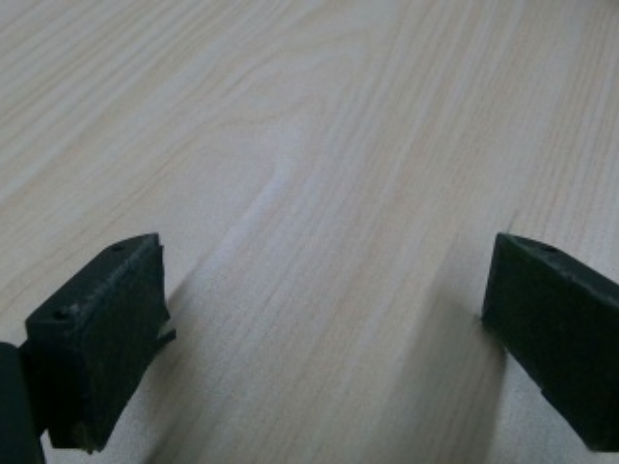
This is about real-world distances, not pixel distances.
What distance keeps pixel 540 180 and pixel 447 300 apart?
0.050 m

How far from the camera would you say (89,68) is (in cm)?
14.2

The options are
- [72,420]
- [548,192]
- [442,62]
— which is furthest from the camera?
[442,62]

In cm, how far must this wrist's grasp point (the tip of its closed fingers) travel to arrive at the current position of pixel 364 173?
3.0

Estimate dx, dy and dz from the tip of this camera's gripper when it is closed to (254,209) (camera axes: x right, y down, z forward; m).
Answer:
(-0.019, -0.014, 0.004)

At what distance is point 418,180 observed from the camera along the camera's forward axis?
4.91 inches

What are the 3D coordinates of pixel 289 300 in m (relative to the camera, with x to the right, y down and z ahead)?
(-0.005, 0.017, 0.105)

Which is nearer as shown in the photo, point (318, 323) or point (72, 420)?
point (72, 420)

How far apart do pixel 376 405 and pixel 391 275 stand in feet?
0.105

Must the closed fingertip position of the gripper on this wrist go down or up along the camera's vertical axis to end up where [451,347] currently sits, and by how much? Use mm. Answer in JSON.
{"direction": "down", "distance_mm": 20}

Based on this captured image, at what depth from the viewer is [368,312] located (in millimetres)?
105

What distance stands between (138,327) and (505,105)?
130 millimetres

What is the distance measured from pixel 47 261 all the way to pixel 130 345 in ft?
0.171

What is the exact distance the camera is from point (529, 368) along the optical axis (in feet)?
0.266

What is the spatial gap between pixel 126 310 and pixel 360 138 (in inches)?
3.46

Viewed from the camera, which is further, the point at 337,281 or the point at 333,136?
the point at 333,136

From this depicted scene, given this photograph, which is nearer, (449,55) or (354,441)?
(354,441)

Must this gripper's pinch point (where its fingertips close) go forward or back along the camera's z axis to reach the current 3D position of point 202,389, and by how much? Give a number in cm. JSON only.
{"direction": "back", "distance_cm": 2.0}

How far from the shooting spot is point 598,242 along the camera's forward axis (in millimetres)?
117

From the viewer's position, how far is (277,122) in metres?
0.133

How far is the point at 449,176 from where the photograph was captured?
12.6 cm

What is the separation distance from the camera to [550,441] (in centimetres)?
9.3

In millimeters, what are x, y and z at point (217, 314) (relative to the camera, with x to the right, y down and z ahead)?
(-23, 20, 103)

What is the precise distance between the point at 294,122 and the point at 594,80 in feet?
0.344

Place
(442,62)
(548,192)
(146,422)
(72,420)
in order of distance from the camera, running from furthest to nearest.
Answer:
(442,62) → (548,192) → (146,422) → (72,420)

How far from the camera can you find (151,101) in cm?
13.6

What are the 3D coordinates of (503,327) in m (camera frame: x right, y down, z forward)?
(0.042, 0.021, 0.092)
